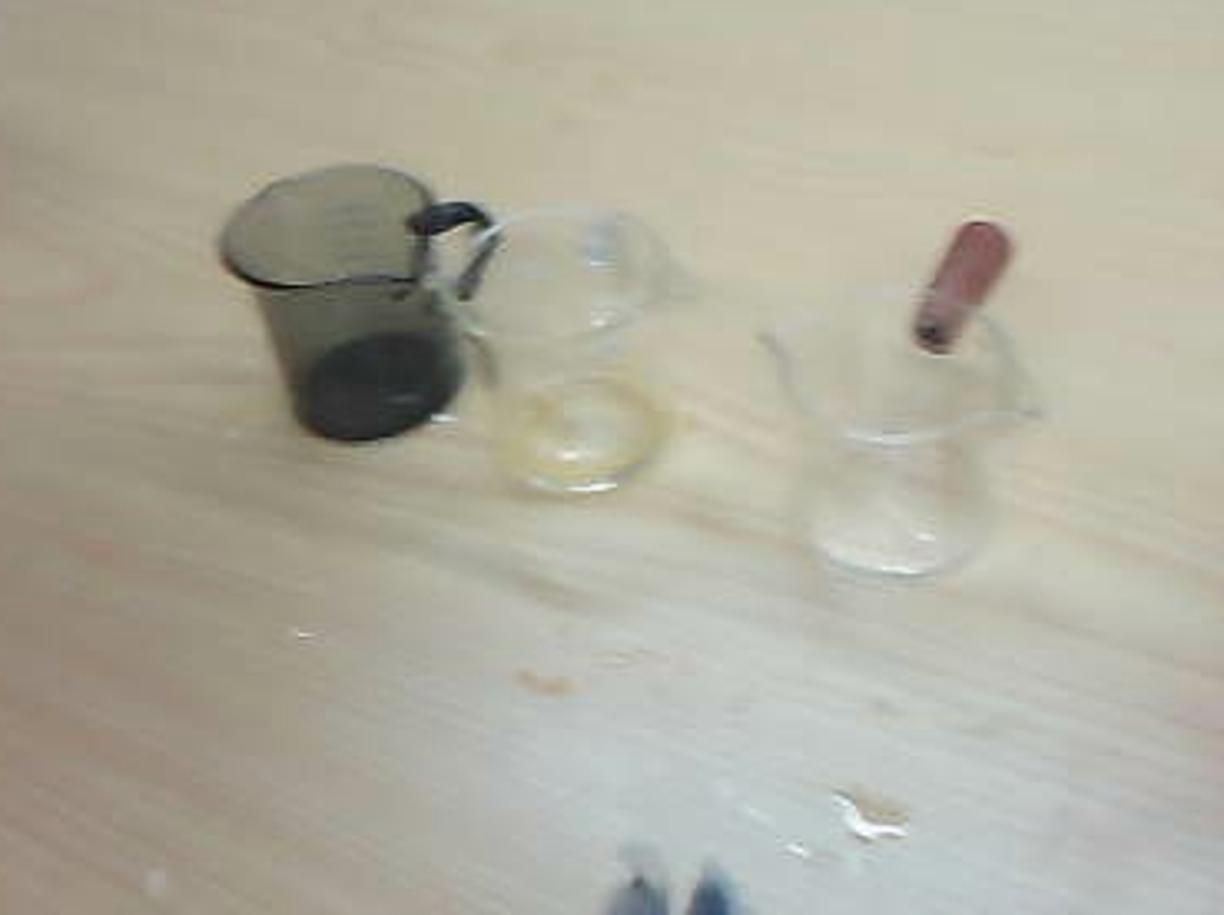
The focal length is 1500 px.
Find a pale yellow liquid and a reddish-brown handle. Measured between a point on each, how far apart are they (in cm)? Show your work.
Pale yellow liquid: at (572, 432), depth ~ 44.8 cm
Reddish-brown handle: at (976, 256), depth ~ 43.9 cm
Offset in the image plane ~ 13.0 cm
Depth offset = 44.8 - 43.9 = 0.9 cm
Total distance = sqrt(offset in the image plane**2 + depth offset**2) = sqrt(13.0**2 + 0.9**2) = 13.0 cm
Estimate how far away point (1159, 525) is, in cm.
41.7
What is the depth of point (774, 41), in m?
0.621
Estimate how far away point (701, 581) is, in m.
0.405
